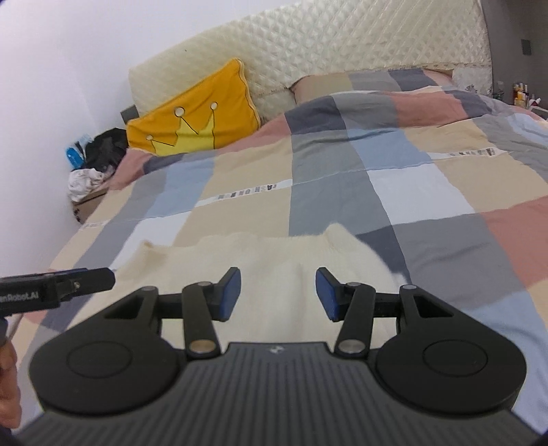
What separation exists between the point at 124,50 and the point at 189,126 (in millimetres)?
761

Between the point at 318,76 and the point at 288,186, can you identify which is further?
the point at 318,76

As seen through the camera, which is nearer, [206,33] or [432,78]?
[432,78]

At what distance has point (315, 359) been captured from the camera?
0.172ft

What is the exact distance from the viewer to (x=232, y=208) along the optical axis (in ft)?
1.730

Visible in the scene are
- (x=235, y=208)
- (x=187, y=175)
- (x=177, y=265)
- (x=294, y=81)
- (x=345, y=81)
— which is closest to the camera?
(x=177, y=265)

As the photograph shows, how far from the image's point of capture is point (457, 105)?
0.596 metres

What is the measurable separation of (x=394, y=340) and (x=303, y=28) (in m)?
1.105

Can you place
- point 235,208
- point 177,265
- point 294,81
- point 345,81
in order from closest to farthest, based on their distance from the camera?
point 177,265 < point 235,208 < point 345,81 < point 294,81

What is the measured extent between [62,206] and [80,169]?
9.45 inches

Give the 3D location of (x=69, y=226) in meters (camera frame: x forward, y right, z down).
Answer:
(1.053, -1.162, 0.078)

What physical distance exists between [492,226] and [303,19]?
0.987 meters

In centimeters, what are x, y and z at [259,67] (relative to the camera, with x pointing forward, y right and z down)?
(93.5, -8.1, -60.1)

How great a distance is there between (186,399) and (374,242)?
343 mm

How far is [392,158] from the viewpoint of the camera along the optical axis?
0.535m

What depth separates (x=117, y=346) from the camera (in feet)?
0.160

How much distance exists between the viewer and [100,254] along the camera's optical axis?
515 mm

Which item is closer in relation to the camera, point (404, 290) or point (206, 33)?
point (404, 290)

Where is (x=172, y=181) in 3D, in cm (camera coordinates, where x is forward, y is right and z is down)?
(72.6, -32.7, -9.5)

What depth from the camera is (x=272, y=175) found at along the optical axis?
60.1 cm

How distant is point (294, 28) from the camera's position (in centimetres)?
84.0

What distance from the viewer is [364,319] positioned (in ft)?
0.227

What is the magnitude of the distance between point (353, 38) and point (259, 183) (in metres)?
0.763
